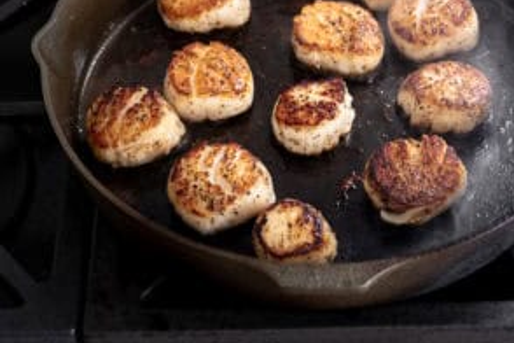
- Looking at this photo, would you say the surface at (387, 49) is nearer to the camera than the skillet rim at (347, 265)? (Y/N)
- N
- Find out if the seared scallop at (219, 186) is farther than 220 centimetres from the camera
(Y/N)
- N
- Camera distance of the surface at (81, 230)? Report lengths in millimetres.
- 929 millimetres
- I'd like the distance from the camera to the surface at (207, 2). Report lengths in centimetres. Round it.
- 103 centimetres
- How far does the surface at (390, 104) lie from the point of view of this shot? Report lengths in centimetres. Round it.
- 100 centimetres
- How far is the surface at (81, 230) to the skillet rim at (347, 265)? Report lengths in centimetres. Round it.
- 17 centimetres
